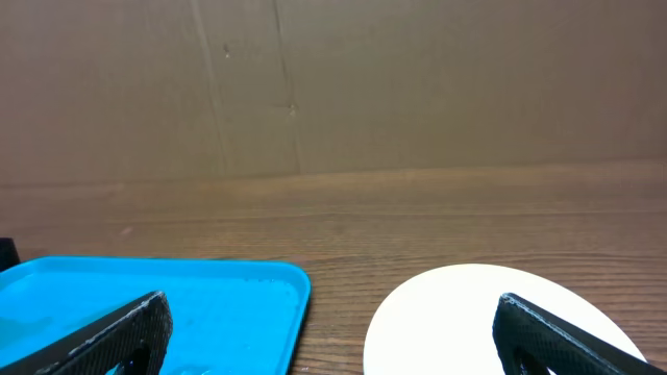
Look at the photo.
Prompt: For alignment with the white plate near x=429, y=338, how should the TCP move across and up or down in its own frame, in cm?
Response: right: 8.5 cm, then down: 17.0 cm

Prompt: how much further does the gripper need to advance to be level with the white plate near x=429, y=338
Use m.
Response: 0.139 m

